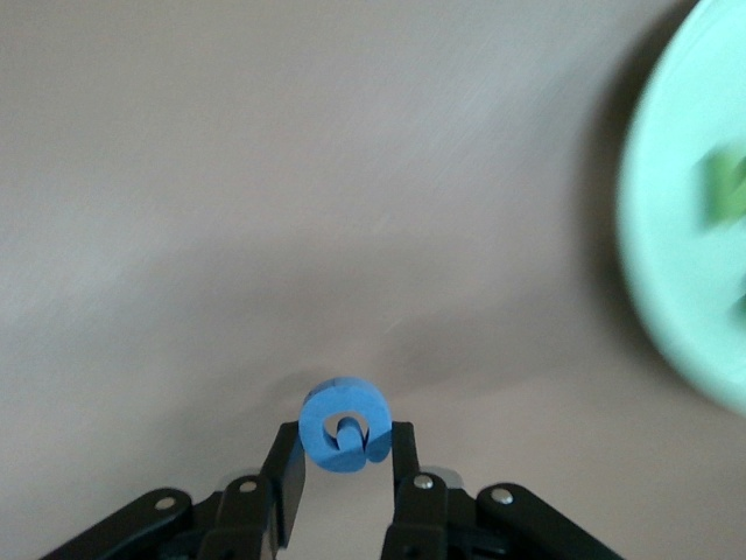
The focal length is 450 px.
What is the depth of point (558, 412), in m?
0.210
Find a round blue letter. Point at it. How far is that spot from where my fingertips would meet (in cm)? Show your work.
Where the fingertips would meet: at (345, 446), depth ≈ 16.4 cm
Round blue letter: at (343, 425), depth ≈ 14.6 cm
Forward = object depth − fingertip depth = 14.6 − 16.4 = -1.8 cm
Right of the fingertips ≈ 0.0 cm
Down from the fingertips ≈ -1.3 cm
Distance = √(forward² + right² + down²) = √((-1.8)² + 0.0² + (-1.3)²) = 2.2 cm
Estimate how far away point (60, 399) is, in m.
0.205
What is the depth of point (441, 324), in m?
0.202
